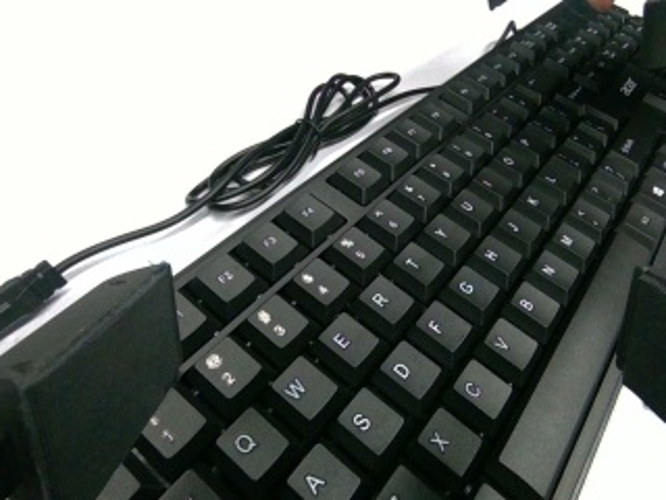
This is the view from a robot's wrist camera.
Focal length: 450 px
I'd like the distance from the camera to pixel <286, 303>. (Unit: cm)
13.7cm.
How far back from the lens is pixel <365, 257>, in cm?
15.1cm.
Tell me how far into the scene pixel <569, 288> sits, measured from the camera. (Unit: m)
0.153m.
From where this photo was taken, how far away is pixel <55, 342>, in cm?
6.4cm.
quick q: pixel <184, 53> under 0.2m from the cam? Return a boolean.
False
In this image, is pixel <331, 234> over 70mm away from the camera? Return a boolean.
True
